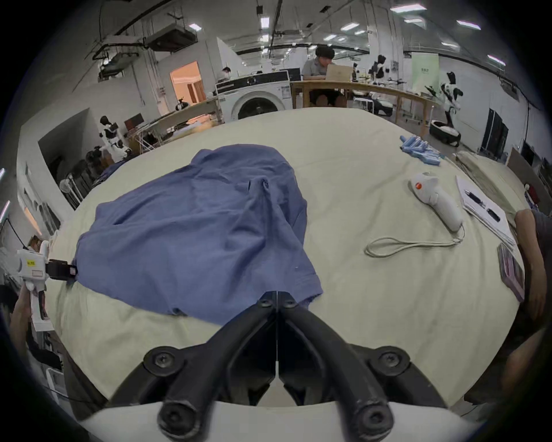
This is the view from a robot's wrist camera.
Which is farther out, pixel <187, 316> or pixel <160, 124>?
pixel <160, 124>

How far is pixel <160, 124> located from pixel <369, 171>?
roughly 173.0 cm

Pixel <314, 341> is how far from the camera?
roughly 7.1 cm

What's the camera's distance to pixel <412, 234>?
roughly 17.1 cm

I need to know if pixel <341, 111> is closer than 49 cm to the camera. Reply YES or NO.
NO

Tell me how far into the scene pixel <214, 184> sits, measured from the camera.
roughly 28.8 cm

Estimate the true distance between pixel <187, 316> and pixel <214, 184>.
roughly 22.7 cm

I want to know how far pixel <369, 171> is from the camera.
roughly 28.0 cm

